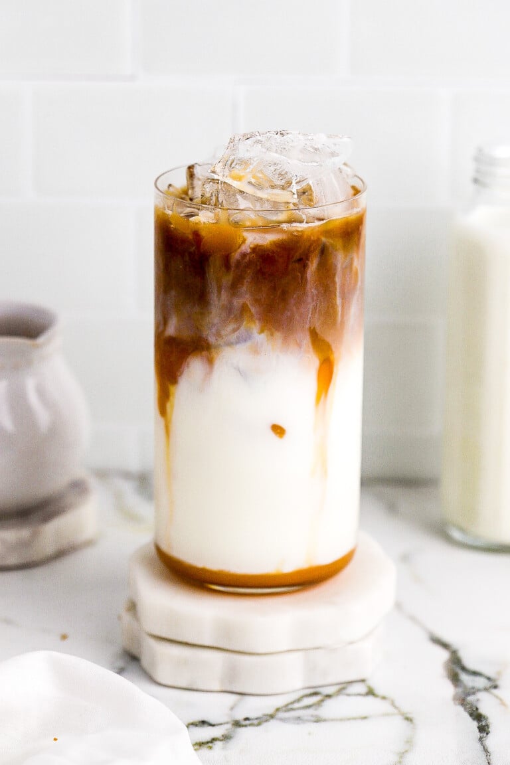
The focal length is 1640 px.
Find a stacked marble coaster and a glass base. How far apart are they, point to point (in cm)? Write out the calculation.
Stacked marble coaster: at (259, 627), depth ≈ 58.7 cm
Glass base: at (255, 580), depth ≈ 59.7 cm
Gap in the image plane ≈ 1.6 cm
Depth gap = 59.7 − 58.7 = 1.0 cm
Straight-line distance = √(gap in the image plane² + depth gap²) = √(1.6² + 1.0²) = 1.9 cm
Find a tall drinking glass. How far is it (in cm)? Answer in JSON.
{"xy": [258, 388], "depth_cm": 57.6}
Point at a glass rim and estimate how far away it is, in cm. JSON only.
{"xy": [257, 209], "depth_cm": 56.6}
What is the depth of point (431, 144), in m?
0.726
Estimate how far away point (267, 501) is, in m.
0.587
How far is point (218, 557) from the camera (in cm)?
59.6
